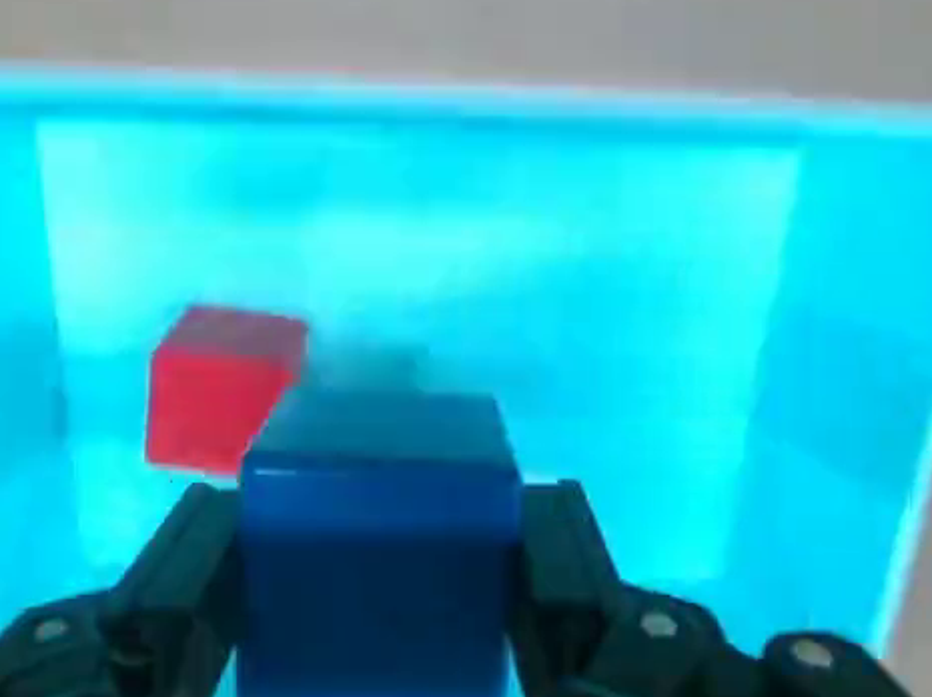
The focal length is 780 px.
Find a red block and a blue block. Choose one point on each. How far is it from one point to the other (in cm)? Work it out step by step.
Red block: pixel (225, 363), depth ≈ 27.5 cm
Blue block: pixel (377, 493), depth ≈ 12.1 cm
Difference across the image ≈ 6.5 cm
Depth difference = 27.5 − 12.1 = 15.4 cm
Straight-line distance = √(difference across the image² + depth difference²) = √(6.5² + 15.4²) = 16.7 cm
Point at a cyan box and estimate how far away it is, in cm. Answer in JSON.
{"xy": [712, 299], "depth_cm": 32.3}
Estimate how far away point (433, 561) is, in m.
0.122
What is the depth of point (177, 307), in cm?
31.8
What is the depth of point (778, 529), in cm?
31.7
